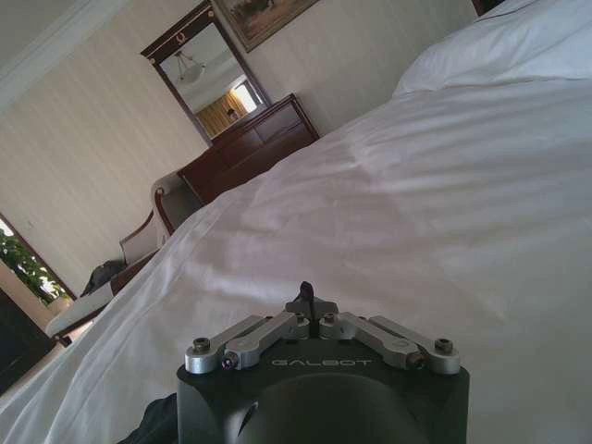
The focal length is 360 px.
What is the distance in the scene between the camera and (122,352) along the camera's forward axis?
453 mm

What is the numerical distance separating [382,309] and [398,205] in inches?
6.45

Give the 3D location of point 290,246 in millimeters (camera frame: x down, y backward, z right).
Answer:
(28, -462, -1)

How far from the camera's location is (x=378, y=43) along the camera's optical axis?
3.020 m

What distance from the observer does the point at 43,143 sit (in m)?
3.509

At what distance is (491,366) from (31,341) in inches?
205.70

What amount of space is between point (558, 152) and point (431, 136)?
0.233 m

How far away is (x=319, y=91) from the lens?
3177mm

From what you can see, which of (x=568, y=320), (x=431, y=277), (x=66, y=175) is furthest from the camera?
(x=66, y=175)

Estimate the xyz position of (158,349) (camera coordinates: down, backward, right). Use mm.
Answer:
(144, -416, -154)

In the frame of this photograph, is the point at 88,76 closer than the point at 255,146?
No

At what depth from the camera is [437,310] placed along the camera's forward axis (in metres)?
0.226

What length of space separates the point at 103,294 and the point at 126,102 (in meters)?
1.775

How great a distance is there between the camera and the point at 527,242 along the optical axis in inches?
8.94

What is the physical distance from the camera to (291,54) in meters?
3.096

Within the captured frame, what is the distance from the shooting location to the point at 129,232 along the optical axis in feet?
12.271

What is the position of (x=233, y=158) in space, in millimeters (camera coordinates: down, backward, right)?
(-542, -2965, -476)

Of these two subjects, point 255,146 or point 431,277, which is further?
point 255,146

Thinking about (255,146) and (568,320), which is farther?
(255,146)

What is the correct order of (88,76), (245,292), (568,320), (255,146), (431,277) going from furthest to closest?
1. (88,76)
2. (255,146)
3. (245,292)
4. (431,277)
5. (568,320)

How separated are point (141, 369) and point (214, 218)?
0.630 meters

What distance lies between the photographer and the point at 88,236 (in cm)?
378.6

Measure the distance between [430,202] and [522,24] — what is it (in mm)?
442
